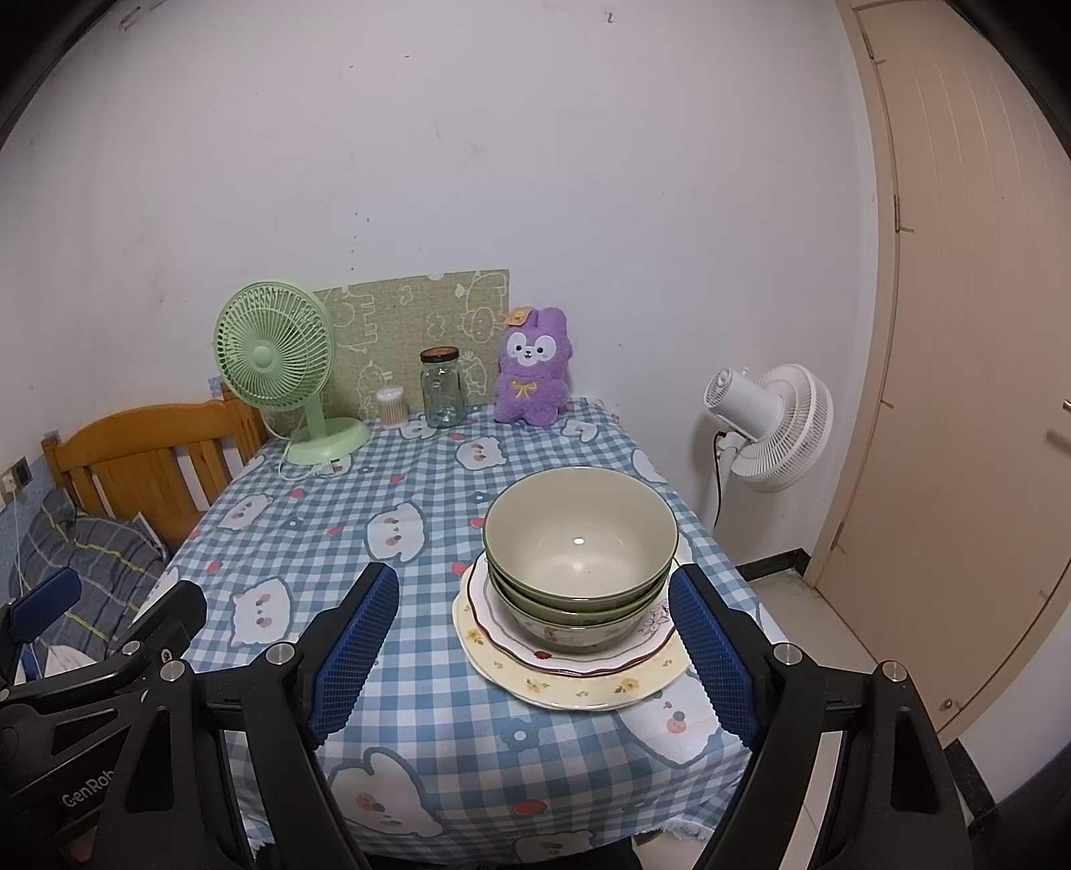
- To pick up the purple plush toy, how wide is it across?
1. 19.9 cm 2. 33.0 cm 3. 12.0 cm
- 3
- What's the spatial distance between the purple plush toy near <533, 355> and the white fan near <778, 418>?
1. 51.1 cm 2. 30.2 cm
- 1
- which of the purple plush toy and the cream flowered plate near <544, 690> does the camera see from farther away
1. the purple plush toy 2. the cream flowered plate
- 1
